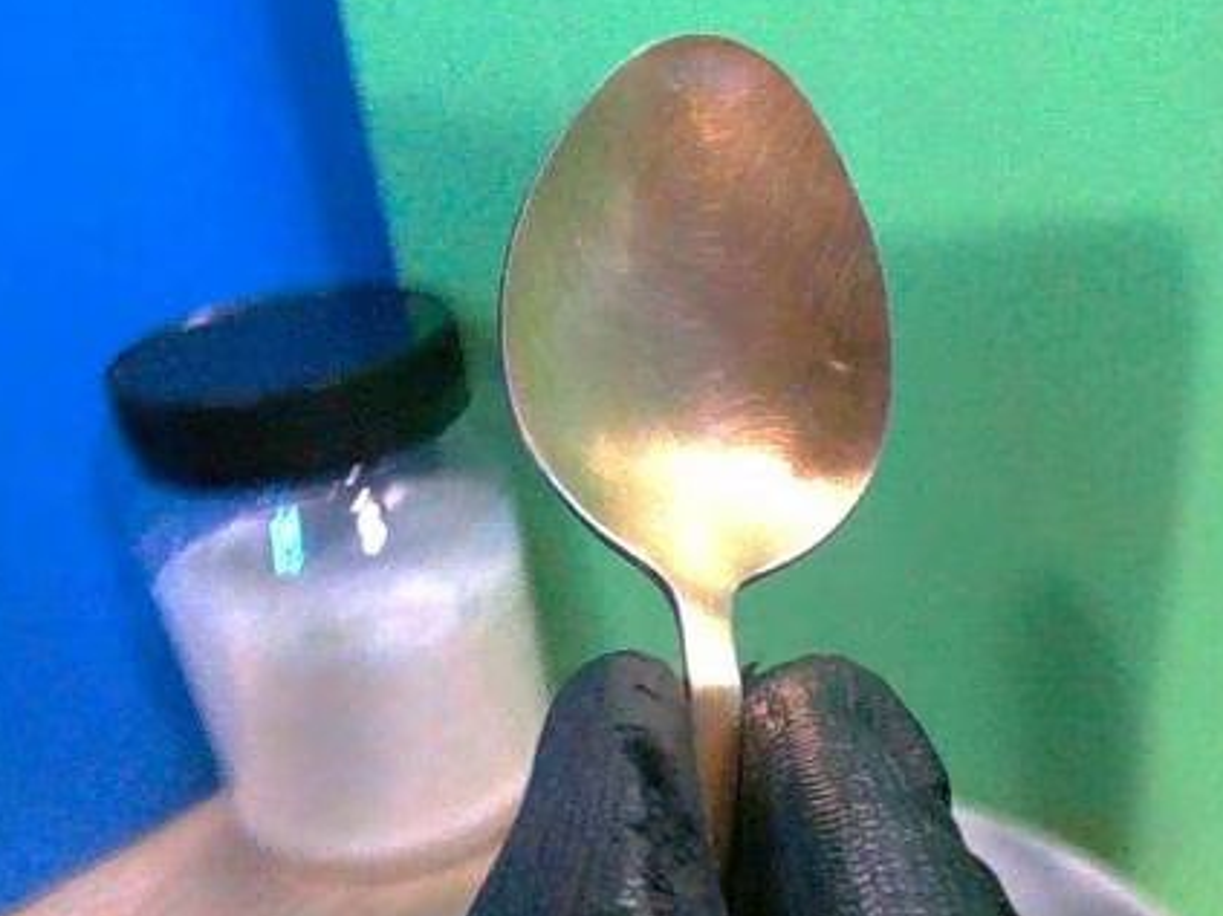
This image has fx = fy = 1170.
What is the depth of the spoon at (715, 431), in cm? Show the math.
Real size ~ 3.7 cm
Opposite edges: (572, 501), (889, 348)
Size in the image = sqrt((889 - 572)**2 + (501 - 348)**2) = 352 px
Distance = focal length * real size / size in the image = 1170 * 3.7 / 352 = 12.3 cm
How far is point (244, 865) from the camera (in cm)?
37.5
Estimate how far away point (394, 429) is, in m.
0.29
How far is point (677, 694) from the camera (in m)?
0.10
